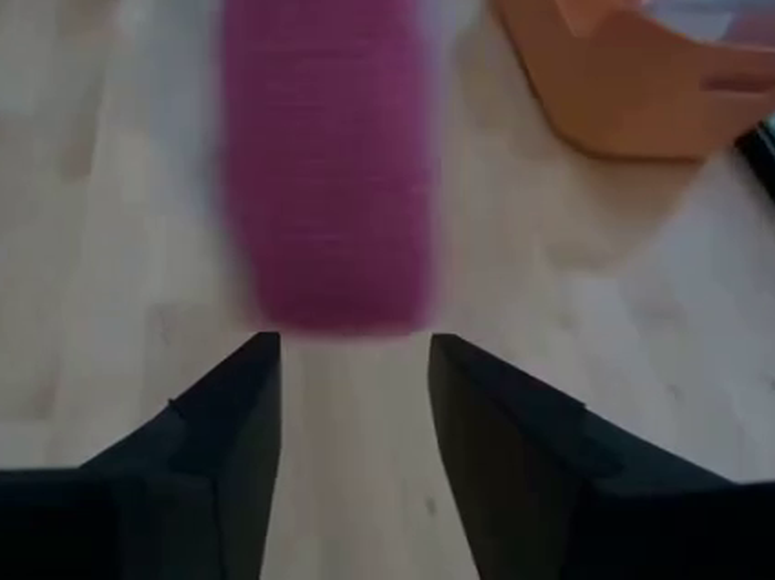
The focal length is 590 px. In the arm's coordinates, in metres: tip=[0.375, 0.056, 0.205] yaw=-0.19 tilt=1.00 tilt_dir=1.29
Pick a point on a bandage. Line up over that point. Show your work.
Bandage: pixel (323, 141)
Going straight down, the gripper lands at: (358, 354)
Offset right in the picture ≈ -0.011 m
Offset up in the picture ≈ 0.020 m
Picture right, in the arm's axes = (cos(yaw), sin(yaw)) = (cos(-0.19), sin(-0.19)) = (0.982, -0.189)
Picture up, in the arm's axes = (-sin(yaw), cos(yaw)) = (0.189, 0.982)
Move = offset right × picture right + offset up × picture up = -0.011 × (0.982, -0.189) + 0.020 × (0.189, 0.982) = (-0.007, 0.022) m
Goal = tip + move = (0.375, 0.056) + (-0.007, 0.022) = (0.368, 0.078) m
Length of the move = √((-0.007)² + 0.022²) = 0.023 m
Lined up already (within 0.02 m)? 0.023 ≥ 0.02, so no
